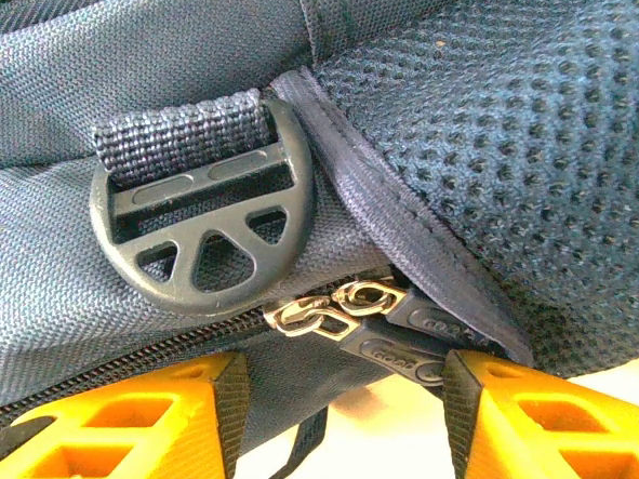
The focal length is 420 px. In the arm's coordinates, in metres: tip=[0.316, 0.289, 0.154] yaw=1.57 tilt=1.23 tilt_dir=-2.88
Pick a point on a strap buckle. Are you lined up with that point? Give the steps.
Strap buckle: at (178, 295)
Going straight down, the gripper lands at: (352, 378)
Offset right in the picture ≈ -0.002 m
Offset up in the picture ≈ 0.002 m
Picture right, in the arm's axes = (cos(yaw), sin(yaw)) = (cos(1.57), sin(1.57)) = (0.001, 1.000)
Picture up, in the arm's axes = (-sin(yaw), cos(yaw)) = (-1.000, 0.001)
Move = offset right × picture right + offset up × picture up = -0.002 × (0.001, 1.000) + 0.002 × (-1.000, 0.001) = (-0.002, -0.002) m
Target = tip + move = (0.316, 0.289) + (-0.002, -0.002) = (0.314, 0.287) m
Length of the move = √((-0.002)² + (-0.002)²) = 0.003 m
Lined up (within 0.02 m)? 0.003 < 0.02, so yes
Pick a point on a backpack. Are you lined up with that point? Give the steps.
Backpack: at (438, 149)
Going straight down, the gripper lands at: (352, 378)
Offset right in the picture ≈ 0.039 m
Offset up in the picture ≈ 0.025 m
Picture right, in the arm's axes = (cos(yaw), sin(yaw)) = (cos(1.57), sin(1.57)) = (0.001, 1.000)
Picture up, in the arm's axes = (-sin(yaw), cos(yaw)) = (-1.000, 0.001)
Move = offset right × picture right + offset up × picture up = 0.039 × (0.001, 1.000) + 0.025 × (-1.000, 0.001) = (-0.025, 0.039) m
Target = tip + move = (0.316, 0.289) + (-0.025, 0.039) = (0.291, 0.328) m
Length of the move = √((-0.025)² + 0.039²) = 0.046 m
Lined up (within 0.02 m)? 0.046 ≥ 0.02, so no
